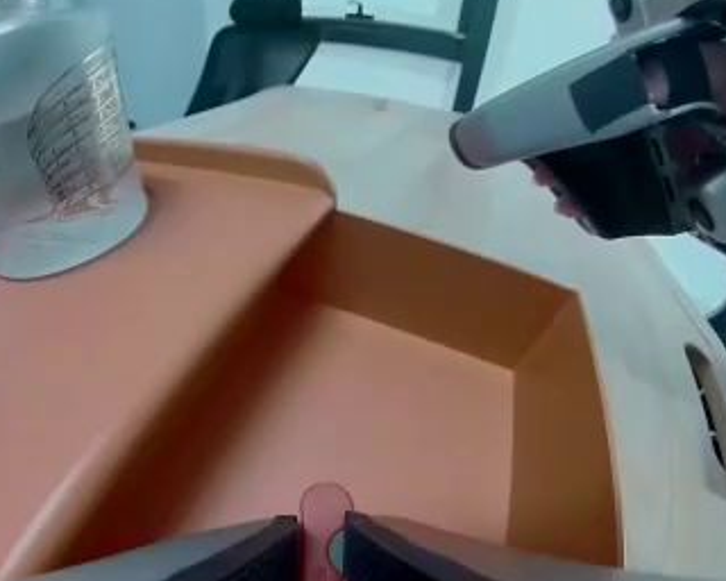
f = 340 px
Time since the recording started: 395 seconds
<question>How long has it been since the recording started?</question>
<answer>395 seconds</answer>
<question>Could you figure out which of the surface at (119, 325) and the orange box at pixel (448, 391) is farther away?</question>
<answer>the orange box at pixel (448, 391)</answer>
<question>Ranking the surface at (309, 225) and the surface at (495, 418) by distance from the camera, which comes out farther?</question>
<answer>the surface at (495, 418)</answer>
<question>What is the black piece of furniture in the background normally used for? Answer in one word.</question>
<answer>Sitting</answer>
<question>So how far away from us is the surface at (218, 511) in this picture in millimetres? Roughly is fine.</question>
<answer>~97 mm</answer>
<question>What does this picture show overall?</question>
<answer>A robot's wrist camera looks over an orange open-topped box on a pale table, with a clear printed container on the left, another gripper on the right and a dark chair behind.</answer>
